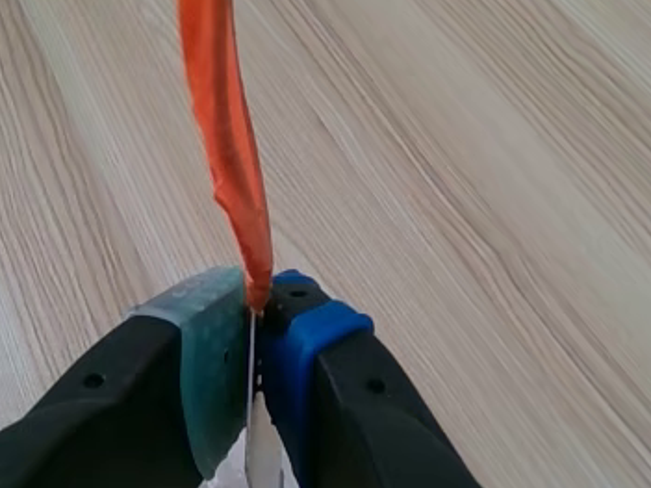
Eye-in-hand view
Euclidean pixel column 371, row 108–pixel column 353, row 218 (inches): 3.3
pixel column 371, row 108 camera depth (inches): 18.8
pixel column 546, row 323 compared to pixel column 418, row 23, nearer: pixel column 546, row 323
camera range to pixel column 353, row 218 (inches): 17.3
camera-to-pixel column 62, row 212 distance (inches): 18.1
